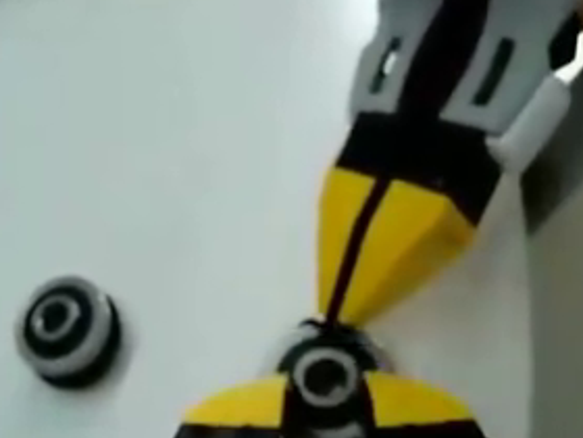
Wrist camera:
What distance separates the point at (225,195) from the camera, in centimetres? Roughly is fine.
21 centimetres
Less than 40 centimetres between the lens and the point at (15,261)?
yes
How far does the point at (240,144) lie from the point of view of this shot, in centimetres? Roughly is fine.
23 centimetres
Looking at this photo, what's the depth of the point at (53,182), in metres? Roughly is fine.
0.22 metres
